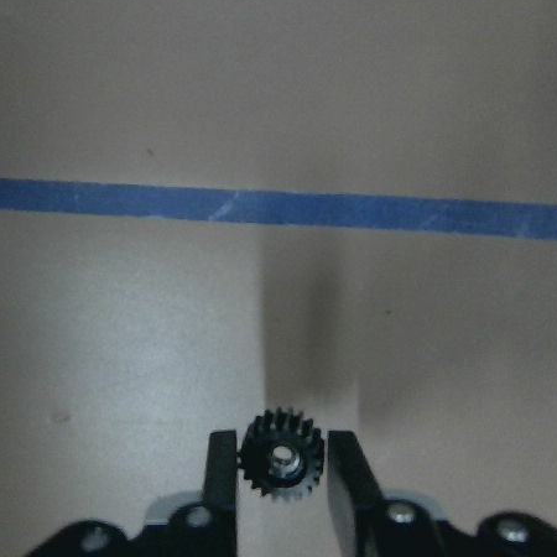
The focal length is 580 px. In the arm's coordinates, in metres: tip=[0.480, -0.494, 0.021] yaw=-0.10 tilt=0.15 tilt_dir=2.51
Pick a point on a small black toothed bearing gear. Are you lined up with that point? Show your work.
Small black toothed bearing gear: at (281, 452)
Where the gripper would land: (281, 467)
Offset right in the image ≈ 0.000 m
Offset up in the image ≈ 0.004 m
Image right, in the arm's axes = (cos(yaw), sin(yaw)) = (cos(-0.10), sin(-0.10)) = (0.995, -0.100)
Image up, in the arm's axes = (-sin(yaw), cos(yaw)) = (0.100, 0.995)
Move = offset right · image right + offset up · image up = 0.000 · (0.995, -0.100) + 0.004 · (0.100, 0.995) = (0.000, 0.004) m
New position = tip + move = (0.480, -0.494) + (0.000, 0.004) = (0.480, -0.490) m
Distance to move = √(0.000² + 0.004²) = 0.004 m
Lined up (within 0.02 m)? 0.004 < 0.02, so yes
